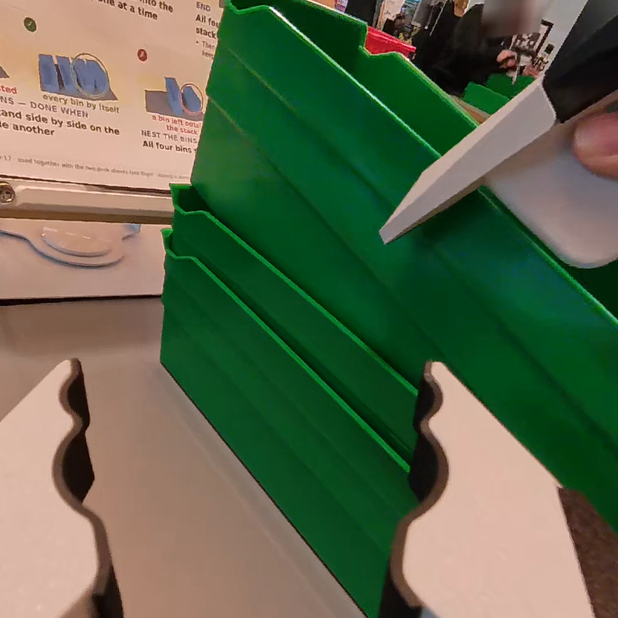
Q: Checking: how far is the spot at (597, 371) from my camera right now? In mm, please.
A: Approximately 171 mm.
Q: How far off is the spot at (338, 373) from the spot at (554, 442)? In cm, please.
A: Around 9.4 cm.
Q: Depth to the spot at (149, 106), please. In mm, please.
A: It's 357 mm away.
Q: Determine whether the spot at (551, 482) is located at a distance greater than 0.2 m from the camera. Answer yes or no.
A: No
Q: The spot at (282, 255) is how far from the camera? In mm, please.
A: About 257 mm from the camera.
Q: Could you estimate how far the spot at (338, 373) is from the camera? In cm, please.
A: It's 23.9 cm away.
